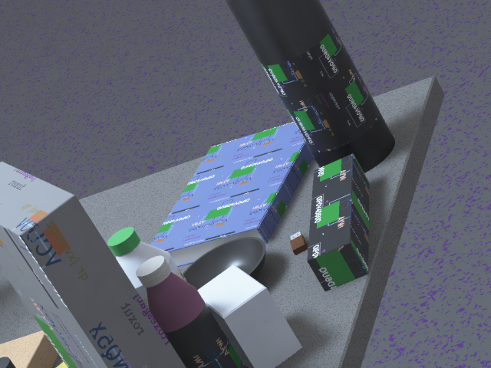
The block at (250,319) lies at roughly 1.53 m from the camera.
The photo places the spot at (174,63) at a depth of 4.98 m.
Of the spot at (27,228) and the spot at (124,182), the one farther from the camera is the spot at (124,182).
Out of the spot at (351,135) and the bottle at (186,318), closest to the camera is the bottle at (186,318).
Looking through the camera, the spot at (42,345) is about 1.79 m away.
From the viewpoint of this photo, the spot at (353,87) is 1.79 m away.
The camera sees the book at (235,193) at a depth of 1.88 m.
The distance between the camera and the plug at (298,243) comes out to 1.73 m.
